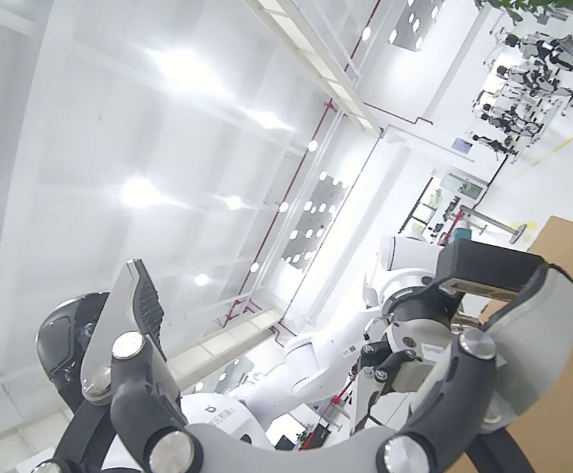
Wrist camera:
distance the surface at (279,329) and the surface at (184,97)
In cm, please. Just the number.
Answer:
481
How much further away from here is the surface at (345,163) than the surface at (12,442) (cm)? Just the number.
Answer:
250
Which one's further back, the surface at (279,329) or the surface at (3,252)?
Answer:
surface at (279,329)
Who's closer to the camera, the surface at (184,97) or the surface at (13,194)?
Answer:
surface at (13,194)
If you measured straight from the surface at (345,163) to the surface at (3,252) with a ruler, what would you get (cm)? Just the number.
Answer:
528
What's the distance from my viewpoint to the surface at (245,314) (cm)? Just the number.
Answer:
655
